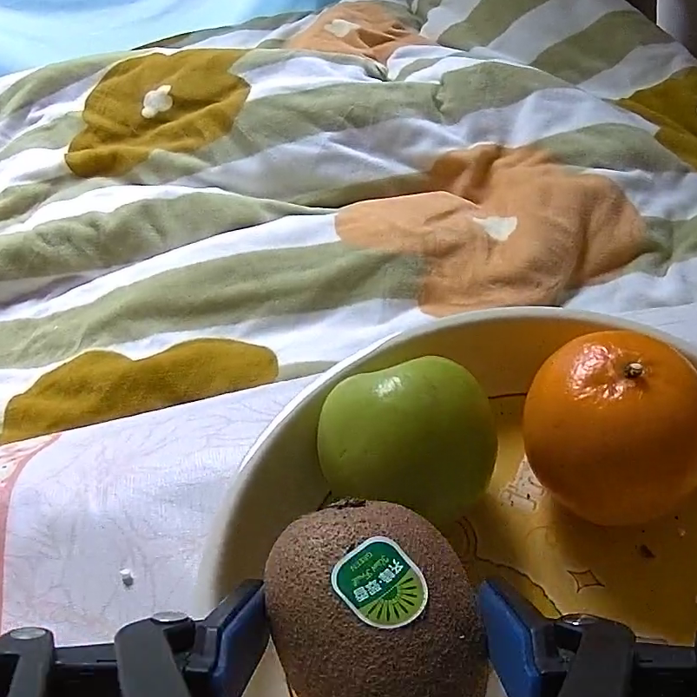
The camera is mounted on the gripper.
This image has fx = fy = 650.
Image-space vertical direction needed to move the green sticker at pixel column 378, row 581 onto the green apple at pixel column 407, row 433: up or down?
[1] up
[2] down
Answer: 1
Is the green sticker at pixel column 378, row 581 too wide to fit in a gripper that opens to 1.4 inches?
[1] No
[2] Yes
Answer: 1
